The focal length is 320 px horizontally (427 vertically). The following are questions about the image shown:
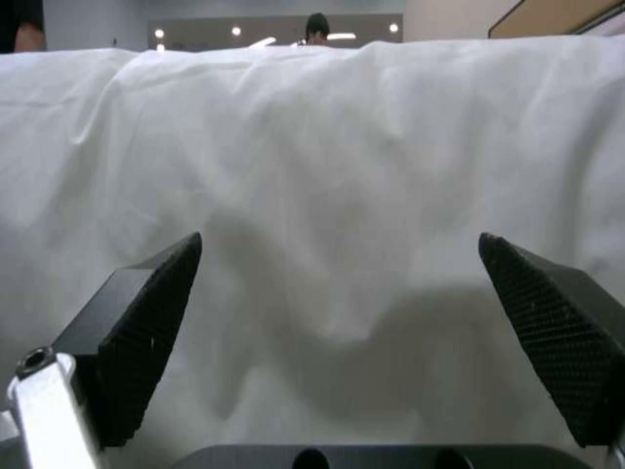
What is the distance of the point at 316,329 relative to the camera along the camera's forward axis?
17.7cm

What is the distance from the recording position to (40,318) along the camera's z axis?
16.8 centimetres

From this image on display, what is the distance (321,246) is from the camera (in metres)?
0.181

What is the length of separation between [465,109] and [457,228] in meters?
0.060

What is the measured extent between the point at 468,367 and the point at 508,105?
0.128 metres

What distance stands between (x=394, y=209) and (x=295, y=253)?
0.198 feet

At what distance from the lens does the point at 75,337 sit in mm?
72

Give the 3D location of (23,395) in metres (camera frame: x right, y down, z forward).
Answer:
(-0.055, 0.023, 0.060)

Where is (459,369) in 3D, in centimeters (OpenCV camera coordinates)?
(8.4, 5.8, 18.0)

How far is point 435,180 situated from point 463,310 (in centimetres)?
5.8

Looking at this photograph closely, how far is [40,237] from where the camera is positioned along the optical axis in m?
0.170

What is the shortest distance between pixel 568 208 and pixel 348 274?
13.5 cm

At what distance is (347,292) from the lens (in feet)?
0.588

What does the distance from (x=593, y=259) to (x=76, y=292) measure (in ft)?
0.950

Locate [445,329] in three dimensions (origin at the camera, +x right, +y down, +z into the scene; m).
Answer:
(0.075, 0.040, 0.179)

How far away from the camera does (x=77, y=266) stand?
0.566ft

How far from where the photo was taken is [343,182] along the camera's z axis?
0.183m

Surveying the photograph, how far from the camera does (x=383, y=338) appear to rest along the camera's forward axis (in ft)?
0.581
